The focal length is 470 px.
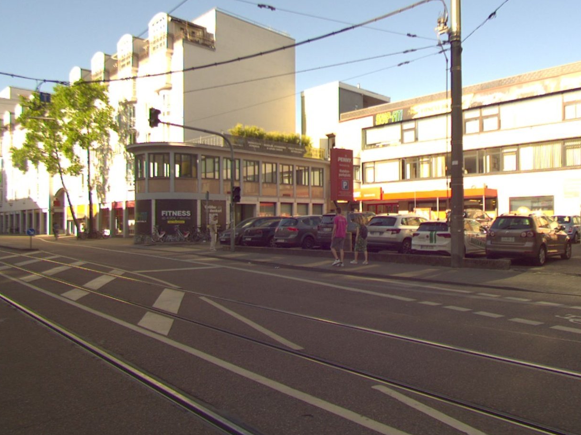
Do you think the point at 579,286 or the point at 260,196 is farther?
the point at 260,196

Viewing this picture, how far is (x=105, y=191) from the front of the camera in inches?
2019

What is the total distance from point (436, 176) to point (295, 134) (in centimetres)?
1623

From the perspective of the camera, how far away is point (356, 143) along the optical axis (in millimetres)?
42308

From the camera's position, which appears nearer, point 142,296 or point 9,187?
point 142,296

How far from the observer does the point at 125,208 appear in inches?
1881

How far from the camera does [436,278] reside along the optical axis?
13.0 meters

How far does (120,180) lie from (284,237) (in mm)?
31742

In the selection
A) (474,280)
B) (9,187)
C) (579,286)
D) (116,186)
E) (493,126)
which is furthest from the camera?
(9,187)

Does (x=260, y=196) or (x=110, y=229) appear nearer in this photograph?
(x=260, y=196)

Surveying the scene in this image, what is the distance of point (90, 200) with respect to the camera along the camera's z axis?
45.4 meters

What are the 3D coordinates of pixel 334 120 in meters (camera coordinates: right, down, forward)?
(4.18, -8.91, 44.47)

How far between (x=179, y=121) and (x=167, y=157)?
7887mm

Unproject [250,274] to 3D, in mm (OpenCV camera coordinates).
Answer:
(-1279, 1833, 15979)

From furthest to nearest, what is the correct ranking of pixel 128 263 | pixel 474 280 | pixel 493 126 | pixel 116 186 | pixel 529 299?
pixel 116 186, pixel 493 126, pixel 128 263, pixel 474 280, pixel 529 299

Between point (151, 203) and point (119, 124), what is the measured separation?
19.3 meters

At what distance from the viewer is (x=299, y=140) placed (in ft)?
133

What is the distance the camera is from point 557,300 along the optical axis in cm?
924

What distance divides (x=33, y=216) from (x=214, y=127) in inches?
1645

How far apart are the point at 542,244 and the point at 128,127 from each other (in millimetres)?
41134

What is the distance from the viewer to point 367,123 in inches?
1628

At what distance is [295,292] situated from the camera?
37.1ft

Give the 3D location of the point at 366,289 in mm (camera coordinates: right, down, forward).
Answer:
(1866, 1722, 11544)
